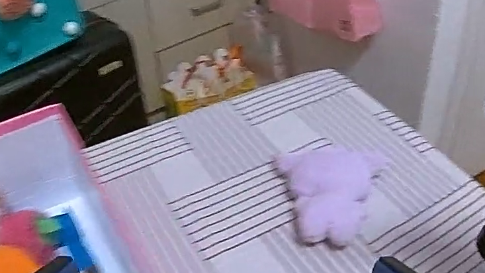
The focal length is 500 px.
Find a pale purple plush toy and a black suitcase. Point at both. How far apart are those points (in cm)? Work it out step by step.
Pale purple plush toy: pixel (331, 182), depth ≈ 41.5 cm
Black suitcase: pixel (91, 74), depth ≈ 101.1 cm
Offset in the image plane ≈ 40.9 cm
Depth offset = 101.1 − 41.5 = 59.6 cm
Distance = √(offset in the image plane² + depth offset²) = √(40.9² + 59.6²) = 72.3 cm
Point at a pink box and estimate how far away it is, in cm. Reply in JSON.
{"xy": [33, 155], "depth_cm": 41.9}
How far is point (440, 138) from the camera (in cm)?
113.5
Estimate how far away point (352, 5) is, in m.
0.990
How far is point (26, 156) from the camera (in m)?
0.417
